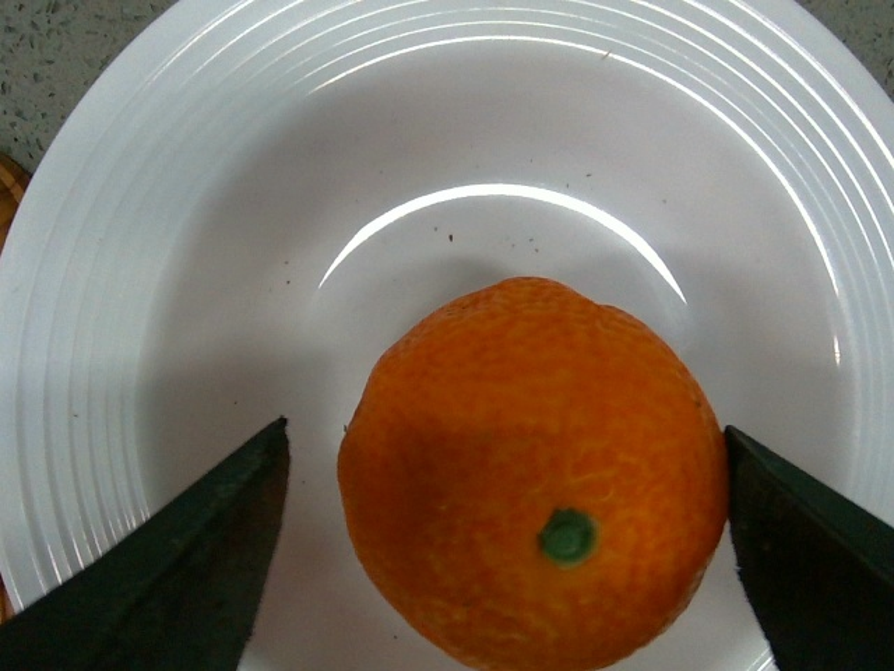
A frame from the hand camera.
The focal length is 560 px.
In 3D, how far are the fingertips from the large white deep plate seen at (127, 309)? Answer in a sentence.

The fingertips are 3 in from the large white deep plate seen at (127, 309).

